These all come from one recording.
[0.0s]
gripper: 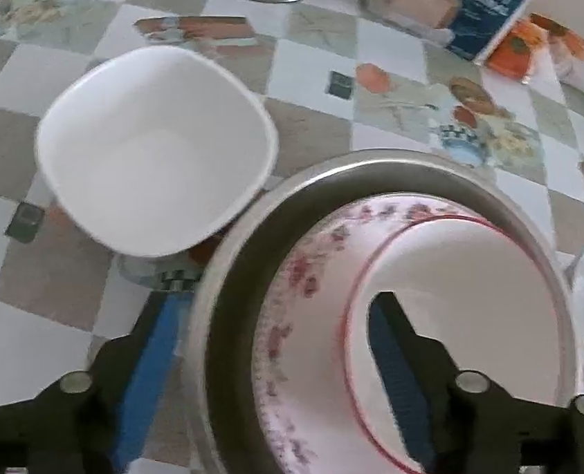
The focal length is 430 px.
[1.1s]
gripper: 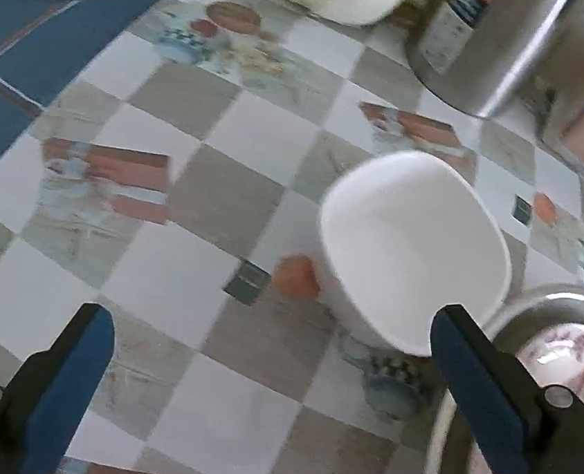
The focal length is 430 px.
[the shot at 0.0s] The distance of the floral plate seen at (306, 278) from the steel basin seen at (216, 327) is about 2.1in.
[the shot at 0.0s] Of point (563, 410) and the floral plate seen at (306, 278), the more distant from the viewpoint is the floral plate seen at (306, 278).
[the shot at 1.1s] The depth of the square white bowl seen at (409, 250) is 11.2in.
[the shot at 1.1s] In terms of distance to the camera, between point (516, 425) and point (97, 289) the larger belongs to point (97, 289).
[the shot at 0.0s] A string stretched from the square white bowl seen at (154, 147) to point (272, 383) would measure 6.3in.
